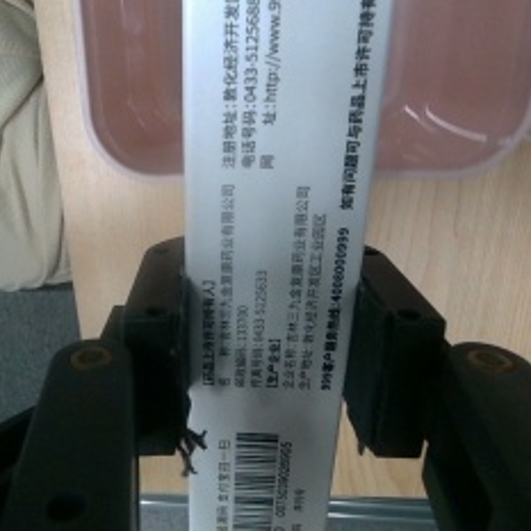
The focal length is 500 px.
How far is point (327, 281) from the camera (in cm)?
8.6
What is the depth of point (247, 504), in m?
0.109
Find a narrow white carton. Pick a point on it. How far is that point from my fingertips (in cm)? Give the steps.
Where the fingertips would meet: at (249, 295), depth ≈ 11.2 cm
Narrow white carton: at (288, 42), depth ≈ 7.3 cm
Forward = object depth − fingertip depth = 7.3 − 11.2 = -3.9 cm
Right of the fingertips ≈ 0.3 cm
Down from the fingertips ≈ -4.0 cm
Straight-line distance = √(forward² + right² + down²) = √((-3.9)² + 0.3² + (-4.0)²) = 5.6 cm
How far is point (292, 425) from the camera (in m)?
0.097
